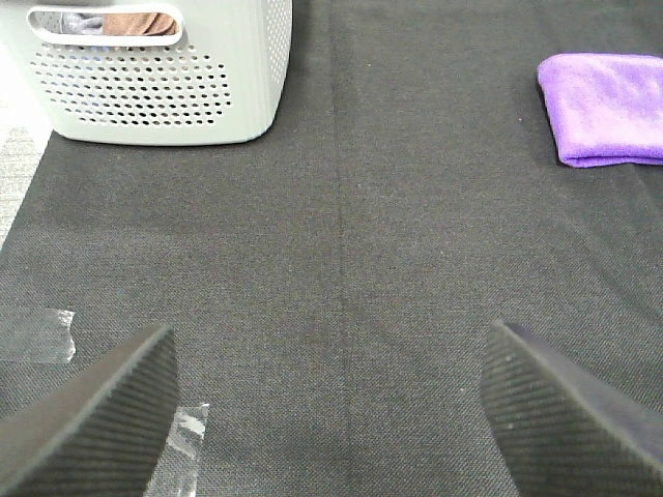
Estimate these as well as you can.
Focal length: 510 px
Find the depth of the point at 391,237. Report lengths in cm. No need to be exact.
38cm

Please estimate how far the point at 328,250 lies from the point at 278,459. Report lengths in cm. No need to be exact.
14cm

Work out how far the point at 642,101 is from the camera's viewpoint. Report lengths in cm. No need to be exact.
46cm

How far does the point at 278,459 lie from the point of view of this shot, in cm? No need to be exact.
28cm

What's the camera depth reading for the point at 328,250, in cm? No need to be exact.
37cm

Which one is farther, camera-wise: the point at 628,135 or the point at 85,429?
the point at 628,135

